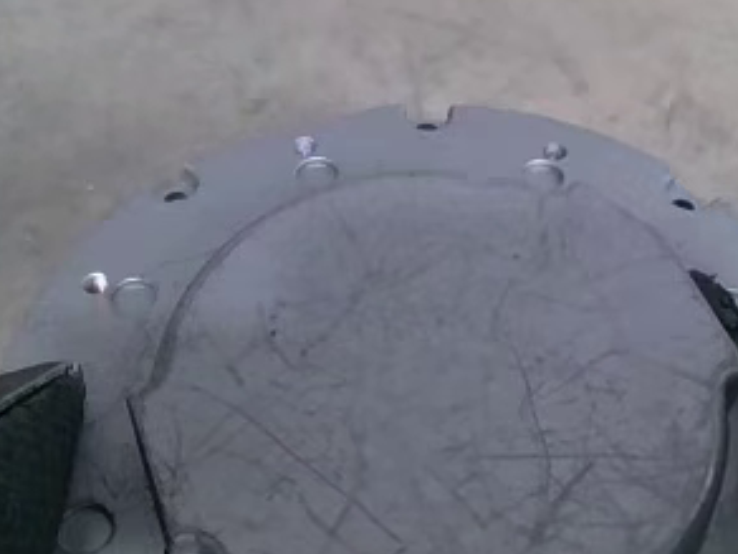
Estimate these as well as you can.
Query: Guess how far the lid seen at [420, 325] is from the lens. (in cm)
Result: 10.4 cm
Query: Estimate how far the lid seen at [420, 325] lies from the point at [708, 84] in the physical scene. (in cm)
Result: 10.0 cm
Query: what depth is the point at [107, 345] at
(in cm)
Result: 10.8 cm
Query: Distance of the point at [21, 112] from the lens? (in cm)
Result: 16.6 cm
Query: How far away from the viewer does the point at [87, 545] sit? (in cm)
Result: 9.2 cm
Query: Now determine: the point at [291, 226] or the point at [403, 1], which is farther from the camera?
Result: the point at [403, 1]
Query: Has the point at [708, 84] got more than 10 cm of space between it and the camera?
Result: yes
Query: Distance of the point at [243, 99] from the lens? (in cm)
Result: 17.2 cm
